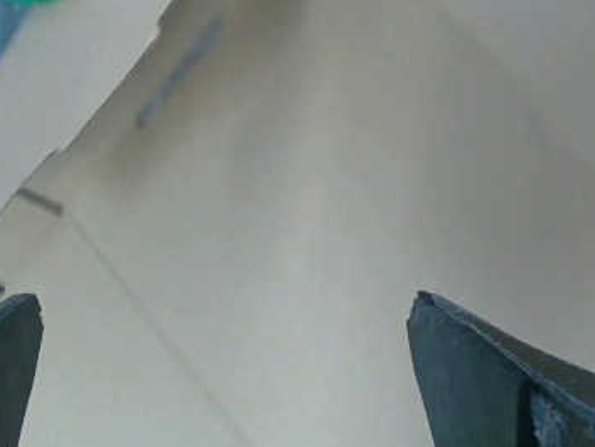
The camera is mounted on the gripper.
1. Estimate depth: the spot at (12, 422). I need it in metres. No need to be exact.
Somewhere near 0.13 metres.
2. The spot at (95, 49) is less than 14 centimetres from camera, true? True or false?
false
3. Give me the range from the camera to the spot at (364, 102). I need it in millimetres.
Its depth is about 257 millimetres.
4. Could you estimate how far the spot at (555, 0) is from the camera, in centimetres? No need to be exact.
Somewhere near 23 centimetres.
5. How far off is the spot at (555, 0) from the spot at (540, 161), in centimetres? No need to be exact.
Around 5 centimetres.
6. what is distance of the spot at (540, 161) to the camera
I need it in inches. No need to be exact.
Depth: 9 inches.
